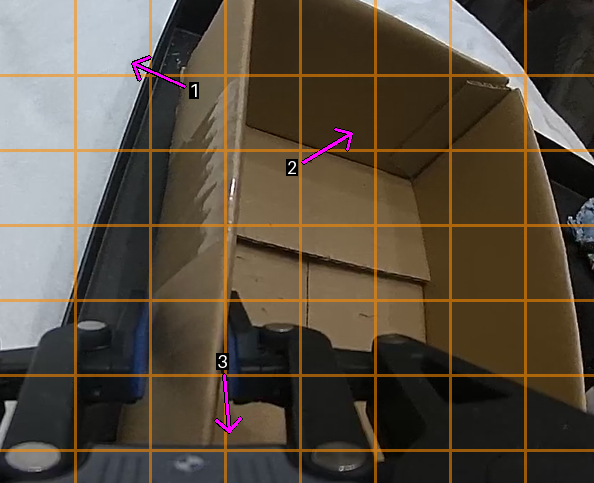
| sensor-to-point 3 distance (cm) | 19.3 |
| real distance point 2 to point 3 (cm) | 16.3 |
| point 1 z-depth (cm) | 28.2 |
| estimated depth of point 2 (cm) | 27.5 |
